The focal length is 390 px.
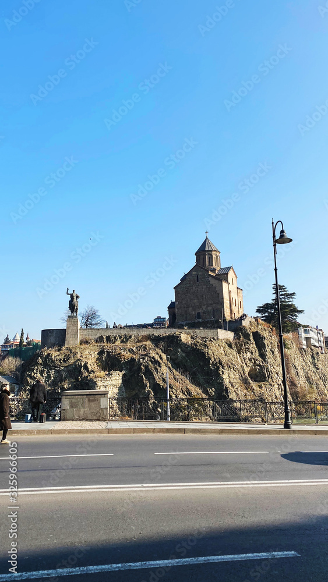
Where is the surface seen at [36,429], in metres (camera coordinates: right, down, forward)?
(-4.38, 4.74, 13.26)

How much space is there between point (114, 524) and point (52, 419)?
43.0 feet

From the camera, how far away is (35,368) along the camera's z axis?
40750 mm

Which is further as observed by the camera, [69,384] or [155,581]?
[69,384]

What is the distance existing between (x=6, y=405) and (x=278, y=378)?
152ft

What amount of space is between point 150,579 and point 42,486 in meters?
3.73

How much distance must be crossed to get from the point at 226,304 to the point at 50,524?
53.1 m

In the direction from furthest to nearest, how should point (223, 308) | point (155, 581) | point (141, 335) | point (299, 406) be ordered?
point (223, 308) > point (141, 335) > point (299, 406) > point (155, 581)

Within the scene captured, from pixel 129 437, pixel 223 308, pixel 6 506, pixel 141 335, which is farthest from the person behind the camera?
pixel 223 308

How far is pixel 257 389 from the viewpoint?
4700cm

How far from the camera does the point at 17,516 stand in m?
5.41

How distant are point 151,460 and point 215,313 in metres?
48.3

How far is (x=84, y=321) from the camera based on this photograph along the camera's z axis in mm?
71062

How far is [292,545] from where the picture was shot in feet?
15.3

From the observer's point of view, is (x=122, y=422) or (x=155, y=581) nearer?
(x=155, y=581)

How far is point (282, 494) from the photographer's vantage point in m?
6.67

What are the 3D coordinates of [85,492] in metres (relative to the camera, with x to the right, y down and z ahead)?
(-1.34, 3.43, 6.59)

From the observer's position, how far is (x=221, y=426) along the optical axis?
50.5ft

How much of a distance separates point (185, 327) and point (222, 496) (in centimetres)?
4754

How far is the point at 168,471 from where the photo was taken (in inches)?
325

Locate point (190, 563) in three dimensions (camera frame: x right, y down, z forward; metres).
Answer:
(0.28, 2.94, 4.18)

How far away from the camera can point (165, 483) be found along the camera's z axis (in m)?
7.23

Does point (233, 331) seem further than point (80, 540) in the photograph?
Yes
